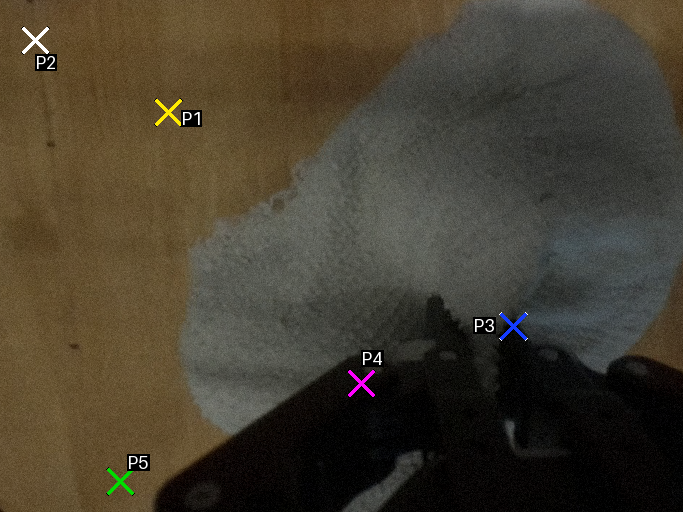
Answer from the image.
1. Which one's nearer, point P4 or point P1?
point P4
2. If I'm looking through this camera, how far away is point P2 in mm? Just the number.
341
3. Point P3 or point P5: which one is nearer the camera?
point P3
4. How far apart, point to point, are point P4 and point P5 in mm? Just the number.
338
